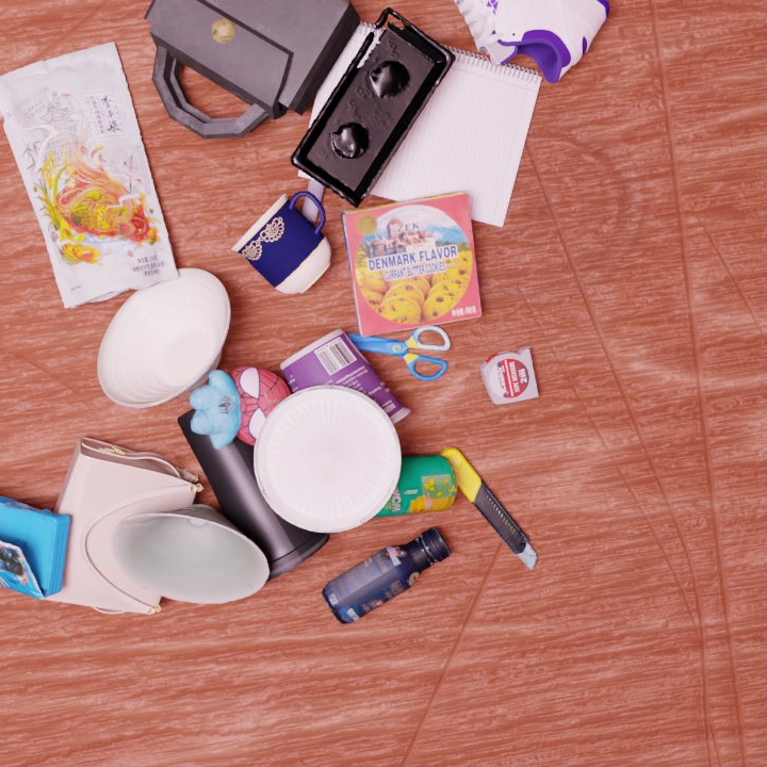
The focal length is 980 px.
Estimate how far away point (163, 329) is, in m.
1.063
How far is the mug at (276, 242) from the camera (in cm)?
108.6
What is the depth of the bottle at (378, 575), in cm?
117.4
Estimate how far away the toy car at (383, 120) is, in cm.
105.2
